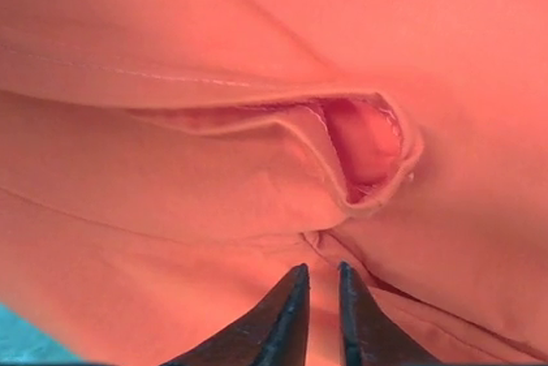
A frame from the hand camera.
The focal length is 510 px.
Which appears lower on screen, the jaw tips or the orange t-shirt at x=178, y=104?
The jaw tips
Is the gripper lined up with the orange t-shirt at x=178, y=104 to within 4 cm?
No
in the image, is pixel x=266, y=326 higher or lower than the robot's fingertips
Lower
